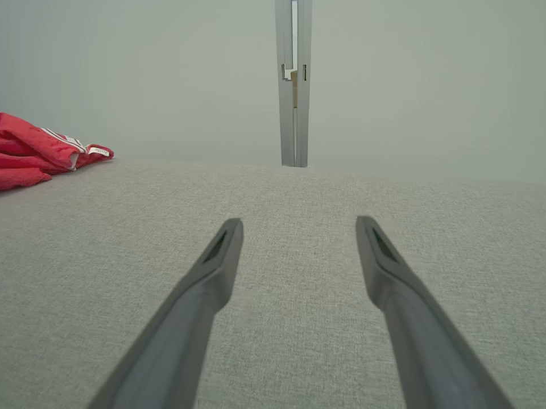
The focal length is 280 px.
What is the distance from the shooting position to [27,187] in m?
0.443

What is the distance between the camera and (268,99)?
2.366ft

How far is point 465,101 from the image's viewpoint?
60.7cm

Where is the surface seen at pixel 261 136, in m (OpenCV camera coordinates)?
(-0.030, -0.187, 0.777)

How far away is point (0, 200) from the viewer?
0.412 meters

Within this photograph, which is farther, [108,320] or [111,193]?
[111,193]

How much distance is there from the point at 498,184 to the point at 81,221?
581mm

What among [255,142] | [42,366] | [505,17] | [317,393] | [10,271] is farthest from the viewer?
[255,142]

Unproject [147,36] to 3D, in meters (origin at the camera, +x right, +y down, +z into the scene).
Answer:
(-0.315, -0.425, 0.715)

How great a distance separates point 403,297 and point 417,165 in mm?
733

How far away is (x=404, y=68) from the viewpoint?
23.95 inches

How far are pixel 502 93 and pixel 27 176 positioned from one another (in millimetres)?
917

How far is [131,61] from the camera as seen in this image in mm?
758

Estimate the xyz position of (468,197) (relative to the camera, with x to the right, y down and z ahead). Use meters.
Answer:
(0.267, -0.009, 0.366)

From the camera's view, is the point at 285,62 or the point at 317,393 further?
the point at 285,62

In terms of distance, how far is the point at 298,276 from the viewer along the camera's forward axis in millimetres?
252

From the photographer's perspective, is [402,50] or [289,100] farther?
[289,100]

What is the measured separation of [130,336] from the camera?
217 millimetres

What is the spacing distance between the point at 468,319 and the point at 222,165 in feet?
1.325

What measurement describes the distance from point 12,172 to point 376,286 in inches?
21.53

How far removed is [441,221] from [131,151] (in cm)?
89.3

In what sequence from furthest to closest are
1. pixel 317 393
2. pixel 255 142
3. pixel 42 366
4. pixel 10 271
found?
pixel 255 142 → pixel 10 271 → pixel 42 366 → pixel 317 393

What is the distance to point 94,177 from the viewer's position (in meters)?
0.459
